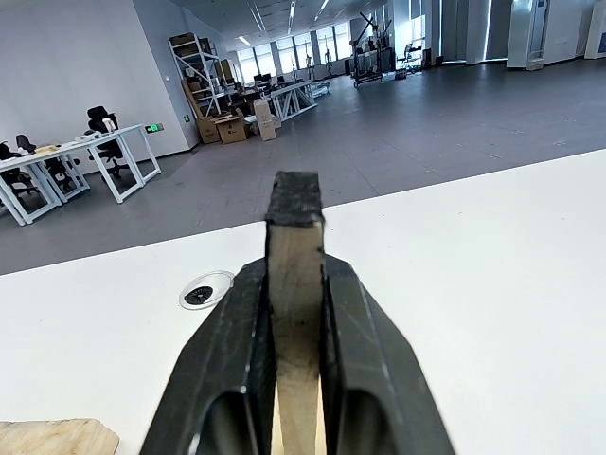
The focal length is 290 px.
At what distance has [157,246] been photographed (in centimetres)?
39.3

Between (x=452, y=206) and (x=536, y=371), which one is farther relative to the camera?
(x=452, y=206)

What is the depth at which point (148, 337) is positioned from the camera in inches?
9.79

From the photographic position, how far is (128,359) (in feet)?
0.761

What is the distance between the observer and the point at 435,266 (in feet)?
0.812

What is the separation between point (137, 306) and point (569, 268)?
37.5 centimetres

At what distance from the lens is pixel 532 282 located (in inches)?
8.34

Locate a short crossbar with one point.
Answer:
[294, 283]

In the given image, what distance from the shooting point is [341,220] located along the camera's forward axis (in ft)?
1.143

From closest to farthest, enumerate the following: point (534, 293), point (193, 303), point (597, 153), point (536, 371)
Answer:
point (536, 371) < point (534, 293) < point (193, 303) < point (597, 153)

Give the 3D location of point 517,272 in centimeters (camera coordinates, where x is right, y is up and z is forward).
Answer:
(16.9, -2.1, 22.3)

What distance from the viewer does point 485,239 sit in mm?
264

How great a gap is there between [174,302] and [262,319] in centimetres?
24.8

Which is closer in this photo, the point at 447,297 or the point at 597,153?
the point at 447,297

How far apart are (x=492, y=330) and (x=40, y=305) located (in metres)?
0.450

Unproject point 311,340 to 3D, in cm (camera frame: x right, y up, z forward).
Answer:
(0.3, -2.4, 7.2)

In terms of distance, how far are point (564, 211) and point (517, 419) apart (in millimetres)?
227

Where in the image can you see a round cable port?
(204, 291)

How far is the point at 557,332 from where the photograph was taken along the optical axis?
0.578ft
